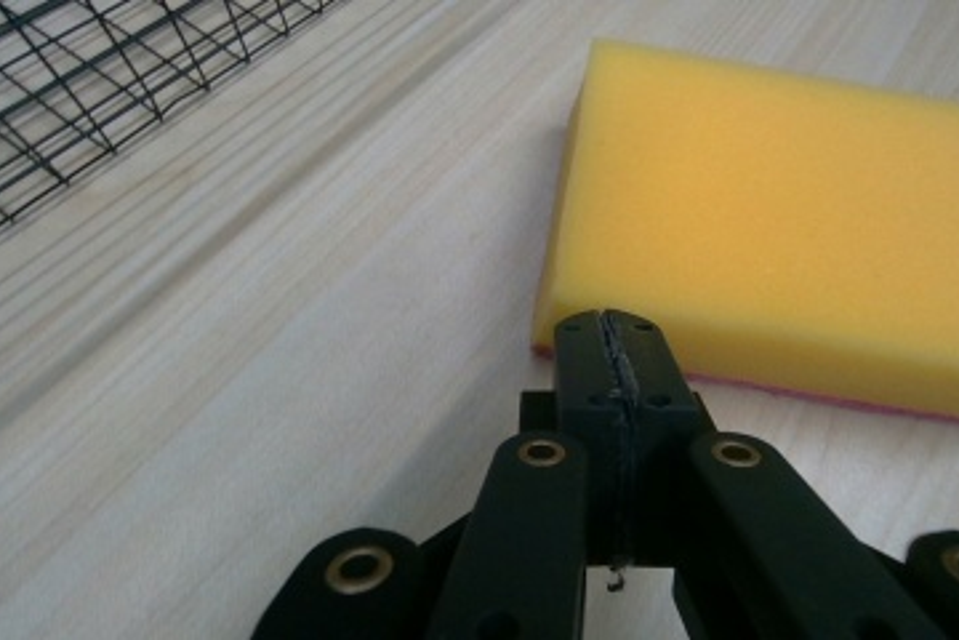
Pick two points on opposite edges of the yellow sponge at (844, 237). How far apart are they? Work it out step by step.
Physical size ≈ 7.5 cm
Opposite edges: (817, 393), (870, 88)
Size in the image = √((870 − 817)² + (393 − 88)²) = 310 px
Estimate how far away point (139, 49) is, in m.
0.15
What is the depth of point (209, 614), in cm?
10.5
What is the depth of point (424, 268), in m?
0.14
